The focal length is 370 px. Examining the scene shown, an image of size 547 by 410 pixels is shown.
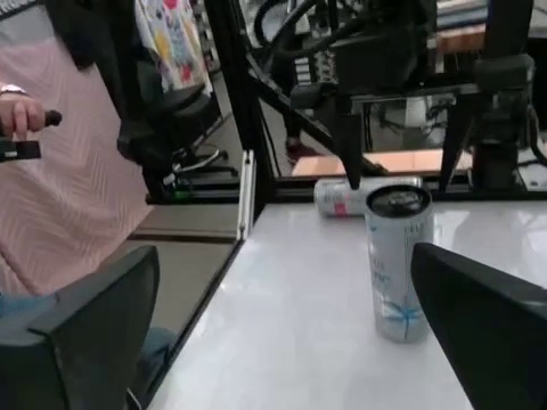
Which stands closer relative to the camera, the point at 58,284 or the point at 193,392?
the point at 193,392

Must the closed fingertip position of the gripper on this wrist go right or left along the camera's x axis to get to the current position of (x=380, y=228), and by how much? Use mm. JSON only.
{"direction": "right", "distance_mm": 86}

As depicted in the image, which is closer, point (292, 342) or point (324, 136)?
point (292, 342)

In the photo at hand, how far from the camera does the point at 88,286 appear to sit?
0.07 metres

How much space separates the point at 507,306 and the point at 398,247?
256 millimetres

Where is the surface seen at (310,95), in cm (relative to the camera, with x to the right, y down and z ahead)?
(3.3, -10.1, 34.3)

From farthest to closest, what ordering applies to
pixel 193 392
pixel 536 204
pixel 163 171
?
1. pixel 163 171
2. pixel 536 204
3. pixel 193 392

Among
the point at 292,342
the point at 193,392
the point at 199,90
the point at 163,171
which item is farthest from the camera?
the point at 199,90

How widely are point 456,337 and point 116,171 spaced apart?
2439 mm

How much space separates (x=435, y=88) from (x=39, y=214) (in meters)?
2.03

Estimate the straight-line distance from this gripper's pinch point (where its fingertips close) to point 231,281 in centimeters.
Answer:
42.8

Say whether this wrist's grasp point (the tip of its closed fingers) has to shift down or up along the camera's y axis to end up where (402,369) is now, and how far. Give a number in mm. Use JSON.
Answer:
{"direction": "down", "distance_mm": 140}

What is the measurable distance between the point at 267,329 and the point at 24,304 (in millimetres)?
513

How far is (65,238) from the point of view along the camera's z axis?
193.8cm

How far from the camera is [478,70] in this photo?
0.29 metres

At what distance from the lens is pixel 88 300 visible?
6.9 cm

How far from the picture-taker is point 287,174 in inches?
28.46

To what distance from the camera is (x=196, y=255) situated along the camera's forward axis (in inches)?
75.31

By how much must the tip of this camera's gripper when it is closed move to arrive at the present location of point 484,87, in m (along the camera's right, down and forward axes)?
(0.157, -0.108, 0.181)

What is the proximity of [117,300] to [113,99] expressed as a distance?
2.58 metres

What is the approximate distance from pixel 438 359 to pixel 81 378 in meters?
0.38

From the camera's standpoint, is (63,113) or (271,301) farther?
(63,113)

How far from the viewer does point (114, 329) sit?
76 mm

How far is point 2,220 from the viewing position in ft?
5.46

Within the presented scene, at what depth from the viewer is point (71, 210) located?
1982mm

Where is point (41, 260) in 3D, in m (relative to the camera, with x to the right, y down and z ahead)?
(-1.181, 0.282, 1.811)

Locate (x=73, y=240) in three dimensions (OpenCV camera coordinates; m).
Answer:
(-1.104, 0.198, 1.978)
